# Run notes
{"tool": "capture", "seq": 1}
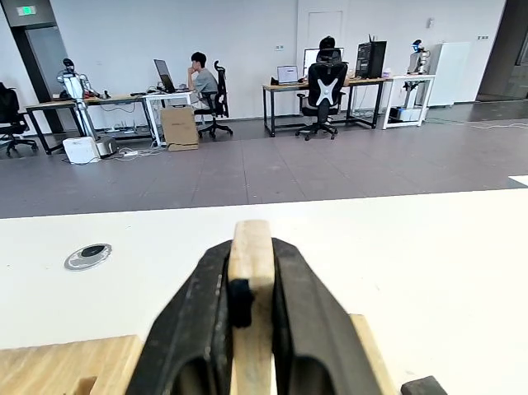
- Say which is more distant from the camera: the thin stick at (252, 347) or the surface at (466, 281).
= surface at (466, 281)
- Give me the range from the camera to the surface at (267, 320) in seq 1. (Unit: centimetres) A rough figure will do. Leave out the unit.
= 7
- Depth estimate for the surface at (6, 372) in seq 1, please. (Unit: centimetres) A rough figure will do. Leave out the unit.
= 17
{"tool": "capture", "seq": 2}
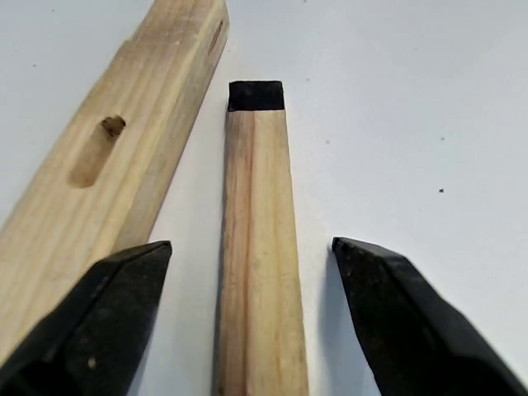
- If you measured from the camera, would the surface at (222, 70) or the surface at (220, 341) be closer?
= surface at (220, 341)
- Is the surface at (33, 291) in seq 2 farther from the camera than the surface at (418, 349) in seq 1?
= no
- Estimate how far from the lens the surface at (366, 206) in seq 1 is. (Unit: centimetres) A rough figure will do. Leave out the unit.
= 41
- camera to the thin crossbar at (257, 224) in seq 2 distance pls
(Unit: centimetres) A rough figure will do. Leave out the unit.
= 9
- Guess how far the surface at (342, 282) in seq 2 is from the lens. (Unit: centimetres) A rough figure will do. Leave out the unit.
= 10
